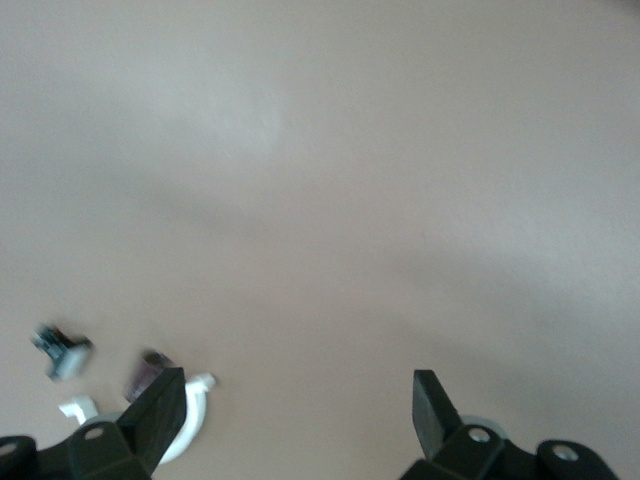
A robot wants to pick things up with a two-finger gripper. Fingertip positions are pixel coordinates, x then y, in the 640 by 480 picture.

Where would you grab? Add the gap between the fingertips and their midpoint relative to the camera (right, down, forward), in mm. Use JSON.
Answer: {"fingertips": [[28, 332], [90, 363]], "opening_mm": 90, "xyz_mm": [-335, 132, 489]}

